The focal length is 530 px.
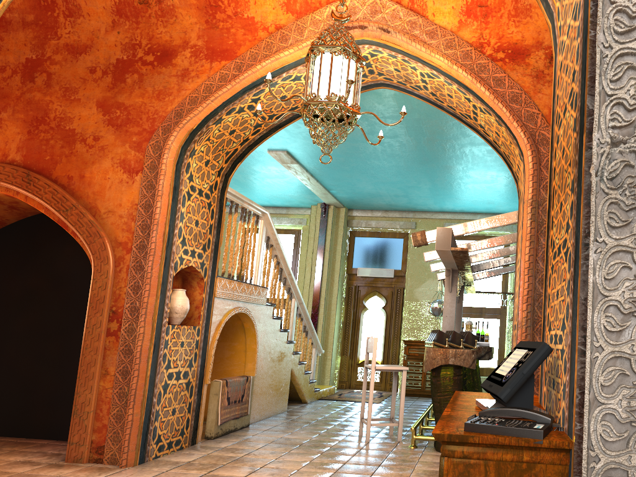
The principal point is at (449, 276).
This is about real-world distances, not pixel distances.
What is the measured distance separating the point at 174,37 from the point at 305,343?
5883 mm

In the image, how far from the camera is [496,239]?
7.61m

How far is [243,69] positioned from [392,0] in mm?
1665

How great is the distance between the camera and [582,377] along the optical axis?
1.73 m

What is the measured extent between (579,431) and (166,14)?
6018mm

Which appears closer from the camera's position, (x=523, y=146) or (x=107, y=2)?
(x=523, y=146)

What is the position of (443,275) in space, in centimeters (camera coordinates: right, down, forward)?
(-4, -2, 982)

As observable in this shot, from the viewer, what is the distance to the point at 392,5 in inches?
205

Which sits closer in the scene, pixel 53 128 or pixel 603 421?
pixel 603 421

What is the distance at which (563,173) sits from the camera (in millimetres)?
2340

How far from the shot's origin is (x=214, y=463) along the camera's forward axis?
5.29 meters

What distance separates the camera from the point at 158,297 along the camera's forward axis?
5.28 metres

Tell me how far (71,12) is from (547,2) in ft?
17.6

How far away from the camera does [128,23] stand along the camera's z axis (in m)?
5.55

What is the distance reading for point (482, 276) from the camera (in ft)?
36.3

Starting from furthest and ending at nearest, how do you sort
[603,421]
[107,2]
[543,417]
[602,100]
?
[107,2] > [543,417] > [602,100] > [603,421]

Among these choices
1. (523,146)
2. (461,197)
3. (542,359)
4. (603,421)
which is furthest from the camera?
(461,197)

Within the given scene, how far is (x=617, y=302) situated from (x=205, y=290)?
18.4ft

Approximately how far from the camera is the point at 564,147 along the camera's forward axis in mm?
2371

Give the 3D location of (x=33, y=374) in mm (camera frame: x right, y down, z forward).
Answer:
(-4715, 1123, 6073)

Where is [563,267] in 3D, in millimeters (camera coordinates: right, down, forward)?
(486, -37, 2192)

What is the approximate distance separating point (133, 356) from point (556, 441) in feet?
15.8

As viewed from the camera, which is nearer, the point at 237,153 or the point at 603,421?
the point at 603,421
